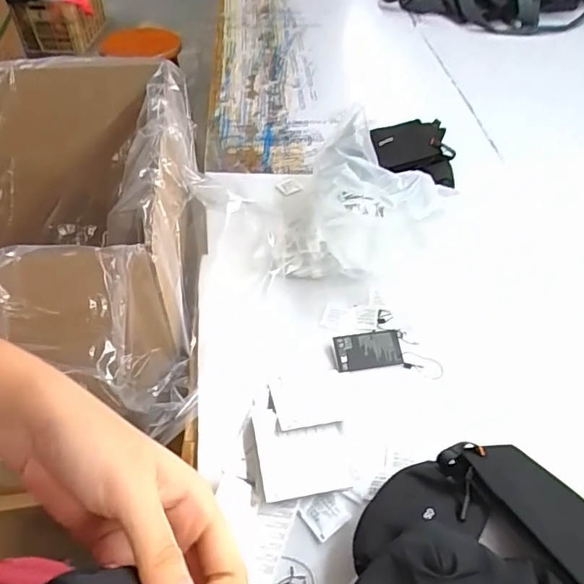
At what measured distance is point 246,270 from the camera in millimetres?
794

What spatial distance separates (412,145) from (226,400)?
2.075 feet

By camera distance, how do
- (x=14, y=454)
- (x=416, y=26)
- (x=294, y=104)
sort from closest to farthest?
(x=14, y=454) < (x=294, y=104) < (x=416, y=26)

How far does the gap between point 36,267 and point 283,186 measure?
0.53 m

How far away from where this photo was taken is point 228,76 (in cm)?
138.1

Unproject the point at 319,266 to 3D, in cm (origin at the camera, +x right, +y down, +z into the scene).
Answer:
(4.4, -4.0, 79.2)

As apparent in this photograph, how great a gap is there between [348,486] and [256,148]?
2.535ft

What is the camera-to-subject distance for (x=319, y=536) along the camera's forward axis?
526 mm

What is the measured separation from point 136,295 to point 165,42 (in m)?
2.03

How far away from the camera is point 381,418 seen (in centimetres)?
62.9

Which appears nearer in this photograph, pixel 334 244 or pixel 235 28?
pixel 334 244

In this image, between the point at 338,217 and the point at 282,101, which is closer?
the point at 338,217

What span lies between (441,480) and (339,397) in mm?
158

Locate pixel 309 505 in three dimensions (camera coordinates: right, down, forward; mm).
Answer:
(19, 232, 548)

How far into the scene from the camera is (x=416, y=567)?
43.2 cm

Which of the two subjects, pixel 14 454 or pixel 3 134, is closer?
pixel 14 454

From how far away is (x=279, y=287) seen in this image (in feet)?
2.54

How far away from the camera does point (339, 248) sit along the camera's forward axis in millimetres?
764

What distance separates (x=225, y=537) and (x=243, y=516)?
326mm

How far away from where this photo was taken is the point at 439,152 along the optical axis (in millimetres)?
991

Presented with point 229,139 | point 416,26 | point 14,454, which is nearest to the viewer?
point 14,454

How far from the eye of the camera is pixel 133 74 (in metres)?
0.92

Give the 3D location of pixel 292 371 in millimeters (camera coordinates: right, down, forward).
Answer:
(0, 107, 672)
